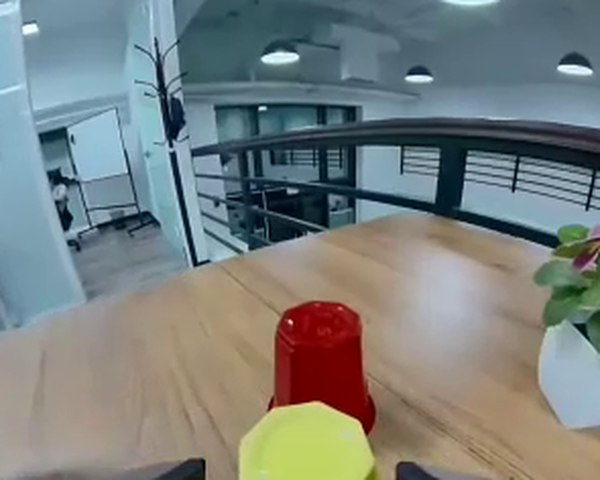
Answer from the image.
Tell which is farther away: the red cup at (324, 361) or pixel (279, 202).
Pixel (279, 202) is more distant.
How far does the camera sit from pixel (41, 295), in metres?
Around 1.87 m.
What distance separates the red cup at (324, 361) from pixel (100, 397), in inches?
About 8 in apart.
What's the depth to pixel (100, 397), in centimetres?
It's about 21 cm away.
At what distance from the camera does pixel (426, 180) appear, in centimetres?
Around 607 cm.
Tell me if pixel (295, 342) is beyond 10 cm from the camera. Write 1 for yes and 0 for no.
1
